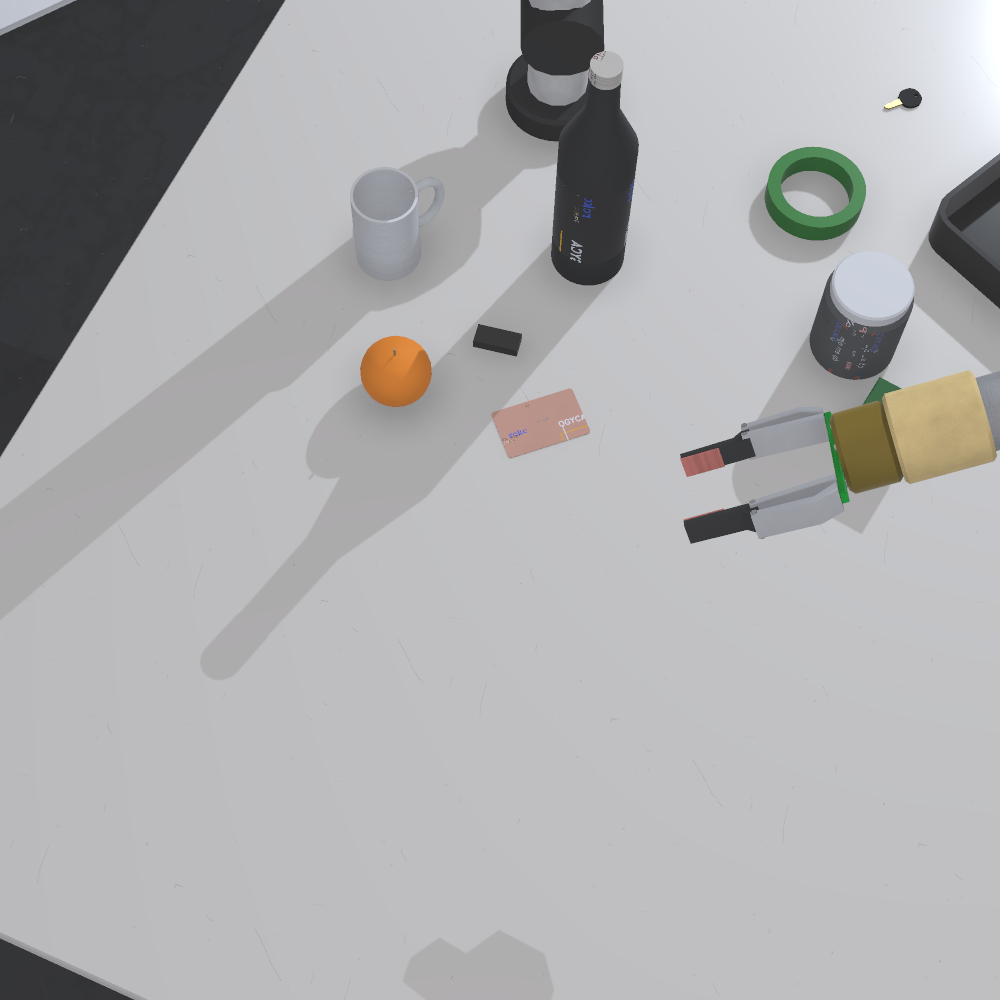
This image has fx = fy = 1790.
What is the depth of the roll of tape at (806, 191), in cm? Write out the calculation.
Physical span ≈ 10.0 cm
Edge pixels: (768, 182), (862, 205)
Span in the image = √((862 - 768)² + (205 - 182)²) = 97 px
Distance from the camera = focal length × physical span / span in the image = 1790 × 10.0 / 97 = 184.5 cm
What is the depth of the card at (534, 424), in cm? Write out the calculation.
Physical span ≈ 8.5 cm
Edge pixels: (500, 435), (581, 410)
Span in the image = √((581 - 500)² + (435 - 410)²) = 85 px
Distance from the camera = focal length × physical span / span in the image = 1790 × 8.5 / 85 = 179.0 cm
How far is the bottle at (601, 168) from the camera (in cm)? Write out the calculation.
Physical span ≈ 7.4 cm
Edge pixels: (557, 164), (635, 172)
Span in the image = √((635 - 557)² + (172 - 164)²) = 78 px
Distance from the camera = focal length × physical span / span in the image = 1790 × 7.4 / 78 = 169.8 cm
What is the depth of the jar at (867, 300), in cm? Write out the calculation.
Physical span ≈ 13.2 cm
Edge pixels: (842, 377), (883, 253)
Span in the image = √((883 - 842)² + (377 - 253)²) = 131 px
Distance from the camera = focal length × physical span / span in the image = 1790 × 13.2 / 131 = 180.4 cm
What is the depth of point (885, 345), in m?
1.739
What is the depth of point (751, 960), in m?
1.544
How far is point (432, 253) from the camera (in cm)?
185.8
